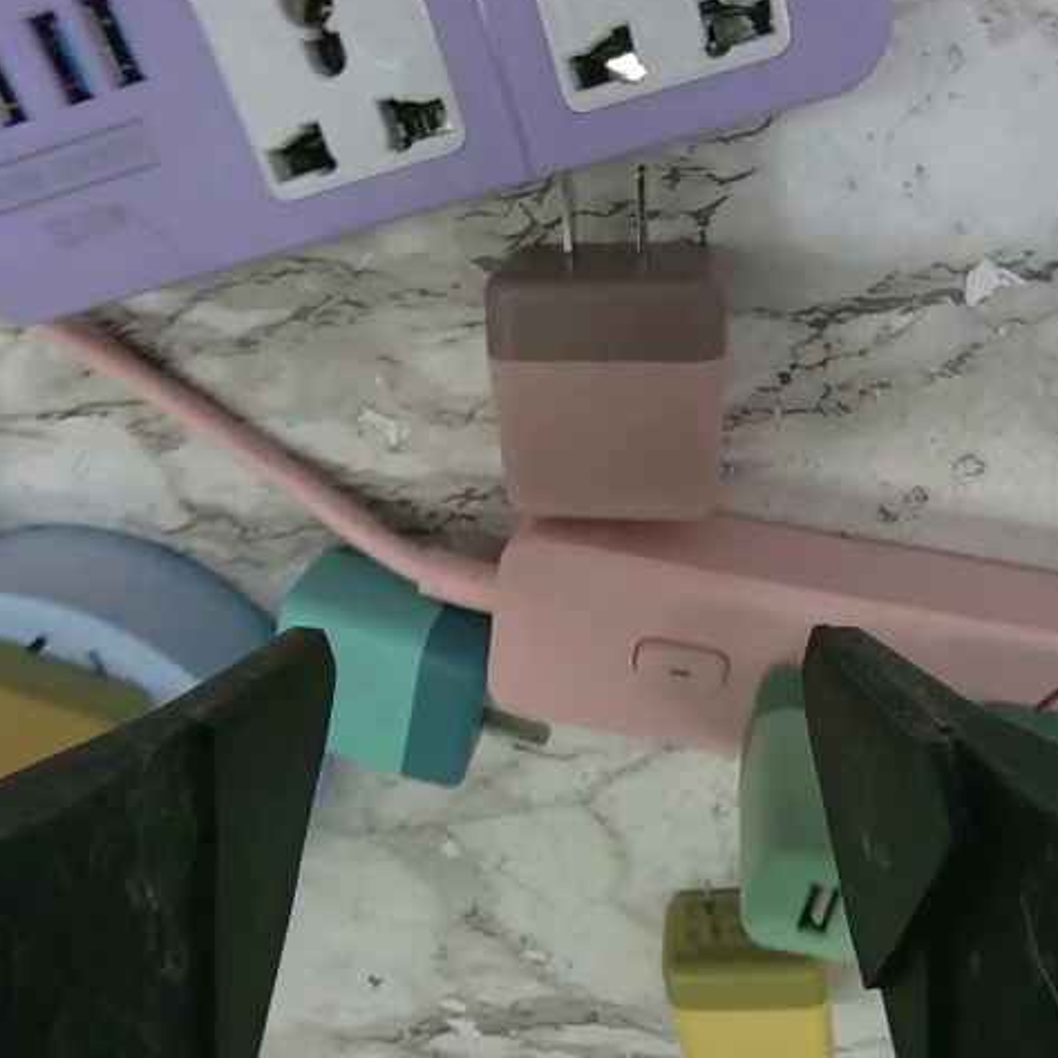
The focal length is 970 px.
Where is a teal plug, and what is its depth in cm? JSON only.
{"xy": [408, 638], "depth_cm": 20.0}
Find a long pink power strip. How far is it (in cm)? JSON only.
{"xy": [652, 611], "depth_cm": 18.6}
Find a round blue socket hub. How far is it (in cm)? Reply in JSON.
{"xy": [72, 589], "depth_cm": 20.7}
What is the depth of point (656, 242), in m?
0.179
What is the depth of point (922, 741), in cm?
9.7
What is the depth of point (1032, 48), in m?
0.159
